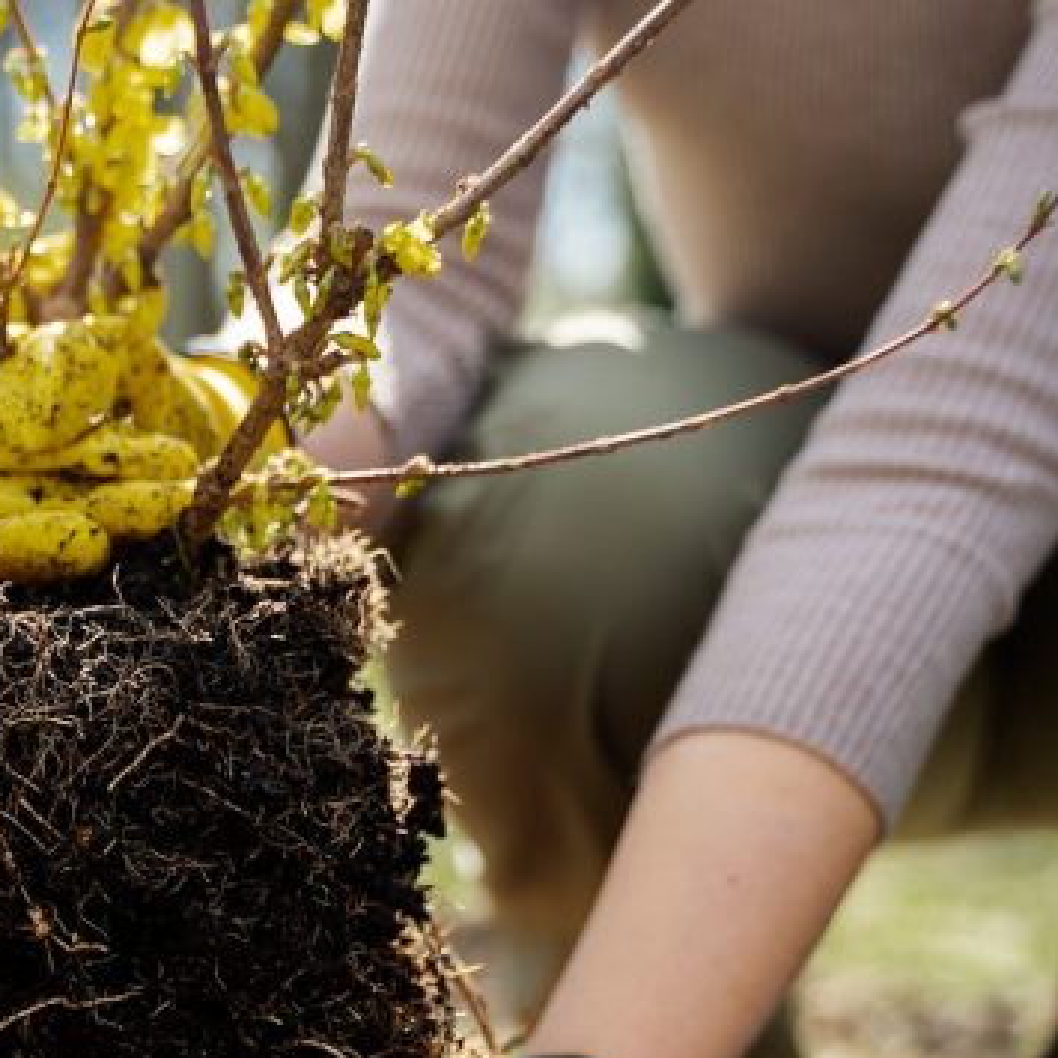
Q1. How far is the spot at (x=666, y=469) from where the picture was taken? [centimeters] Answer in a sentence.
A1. From the lens, the spot at (x=666, y=469) is about 92.0 centimetres away.

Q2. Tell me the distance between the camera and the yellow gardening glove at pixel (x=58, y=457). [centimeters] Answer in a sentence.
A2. Seen from the camera, the yellow gardening glove at pixel (x=58, y=457) lies at a depth of 69.5 centimetres.

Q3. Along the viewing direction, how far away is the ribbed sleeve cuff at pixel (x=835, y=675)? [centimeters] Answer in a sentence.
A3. Seen from the camera, the ribbed sleeve cuff at pixel (x=835, y=675) lies at a depth of 74.1 centimetres.

